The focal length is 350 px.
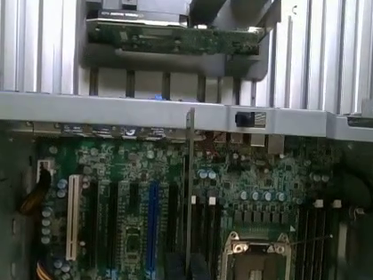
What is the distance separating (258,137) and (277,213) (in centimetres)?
9.1

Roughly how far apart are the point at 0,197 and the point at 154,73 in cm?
20.8

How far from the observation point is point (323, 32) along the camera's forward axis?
42.8cm

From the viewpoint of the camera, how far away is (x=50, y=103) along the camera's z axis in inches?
8.12

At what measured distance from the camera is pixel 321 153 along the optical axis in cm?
39.6

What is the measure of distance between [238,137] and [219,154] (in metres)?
0.029

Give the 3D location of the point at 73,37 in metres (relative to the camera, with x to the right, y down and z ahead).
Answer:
(-0.122, -0.111, 0.377)

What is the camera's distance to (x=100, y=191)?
1.166 ft

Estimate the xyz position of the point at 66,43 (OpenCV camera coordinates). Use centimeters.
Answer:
(-13.0, -10.5, 37.6)

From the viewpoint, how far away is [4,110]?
202 millimetres

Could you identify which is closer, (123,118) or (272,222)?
(123,118)

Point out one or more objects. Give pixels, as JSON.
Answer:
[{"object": "ram", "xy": [190, 187]}]

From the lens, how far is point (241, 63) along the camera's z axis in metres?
0.398

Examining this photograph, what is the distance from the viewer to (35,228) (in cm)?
34.4

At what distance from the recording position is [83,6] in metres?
0.378

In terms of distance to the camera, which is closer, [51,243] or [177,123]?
[177,123]

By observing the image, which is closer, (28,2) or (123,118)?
(123,118)
